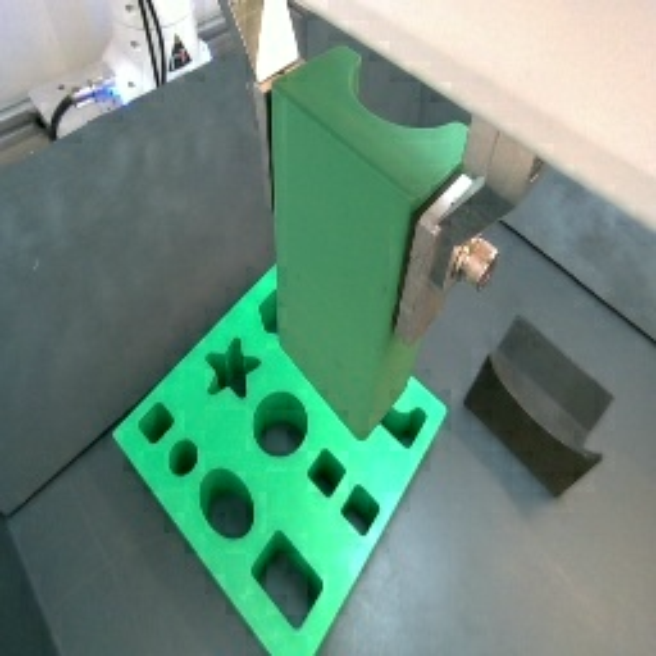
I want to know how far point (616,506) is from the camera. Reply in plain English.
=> Close to 41.1 cm.
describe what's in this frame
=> A gripper holds a tall green block with a curved notch in its top over a bright green board with shaped cutouts, with a dark notched block lying to the right on a grey surface.
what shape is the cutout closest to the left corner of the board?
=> It's roughly square with rounded corners.
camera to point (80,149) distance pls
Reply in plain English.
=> Its depth is about 35.5 cm.
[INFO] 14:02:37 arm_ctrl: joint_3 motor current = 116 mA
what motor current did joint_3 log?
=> 116 mA
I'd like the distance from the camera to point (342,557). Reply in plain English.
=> I'd estimate 32.8 cm.
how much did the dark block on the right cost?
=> Can't tell its price from a photo.
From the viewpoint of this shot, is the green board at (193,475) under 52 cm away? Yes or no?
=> Yes
